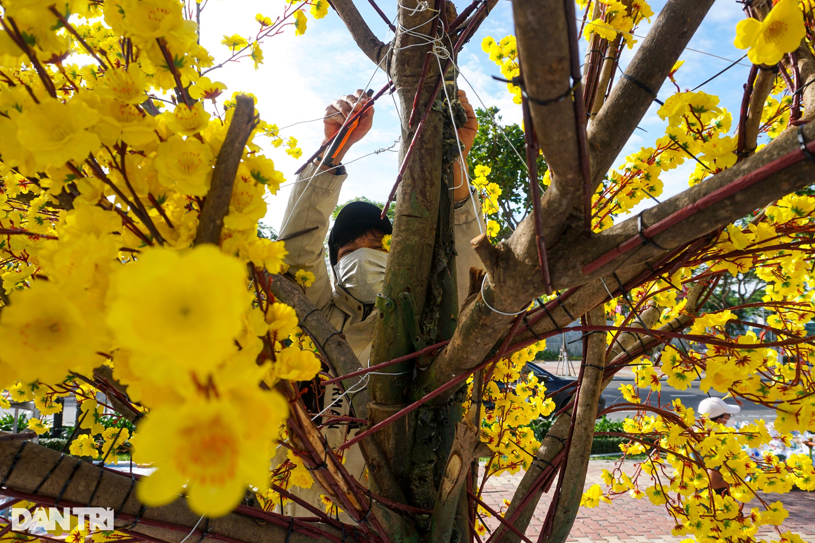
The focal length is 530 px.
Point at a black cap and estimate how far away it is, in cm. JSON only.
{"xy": [355, 225], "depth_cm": 170.3}
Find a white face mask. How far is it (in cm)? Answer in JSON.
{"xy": [362, 273], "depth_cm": 140.7}
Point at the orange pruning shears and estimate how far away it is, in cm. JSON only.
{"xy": [345, 133], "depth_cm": 120.3}
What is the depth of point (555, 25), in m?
0.533
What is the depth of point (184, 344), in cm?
39.4
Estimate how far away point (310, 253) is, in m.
1.370
